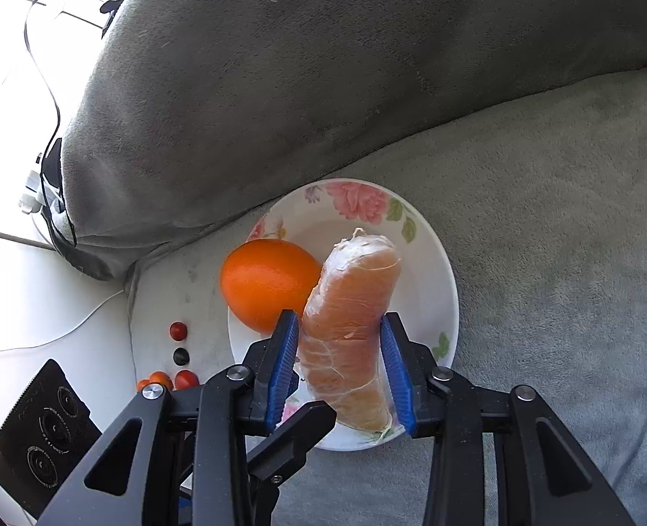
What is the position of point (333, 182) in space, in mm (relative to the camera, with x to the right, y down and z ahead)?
(7, -52, 180)

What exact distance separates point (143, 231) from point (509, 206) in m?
0.377

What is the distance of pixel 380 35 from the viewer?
0.335ft

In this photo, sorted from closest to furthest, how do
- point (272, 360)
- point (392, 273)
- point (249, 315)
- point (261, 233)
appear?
point (272, 360) → point (392, 273) → point (249, 315) → point (261, 233)

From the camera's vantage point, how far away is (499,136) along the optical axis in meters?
0.146

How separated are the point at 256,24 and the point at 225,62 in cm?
2.8

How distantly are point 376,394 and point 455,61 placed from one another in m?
0.186

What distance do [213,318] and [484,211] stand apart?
0.280 metres

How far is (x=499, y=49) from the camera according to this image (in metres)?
0.101

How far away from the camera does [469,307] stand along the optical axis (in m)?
0.150

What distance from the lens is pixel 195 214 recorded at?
28.3 centimetres

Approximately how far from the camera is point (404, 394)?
0.258 ft

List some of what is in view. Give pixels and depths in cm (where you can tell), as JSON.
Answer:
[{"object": "grey back cushion", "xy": [334, 70], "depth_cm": 12.6}, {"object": "power strip", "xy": [32, 183]}, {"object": "plastic-wrapped carrot", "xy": [353, 325], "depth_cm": 12.4}, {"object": "floral white plate", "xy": [436, 279], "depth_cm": 13.9}]

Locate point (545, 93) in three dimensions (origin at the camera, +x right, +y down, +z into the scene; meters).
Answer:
(0.150, -0.114, 0.124)

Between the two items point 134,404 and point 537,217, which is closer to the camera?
point 134,404

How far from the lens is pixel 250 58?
0.112 meters

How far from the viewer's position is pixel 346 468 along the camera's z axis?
0.178 meters

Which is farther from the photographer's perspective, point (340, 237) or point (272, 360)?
point (340, 237)
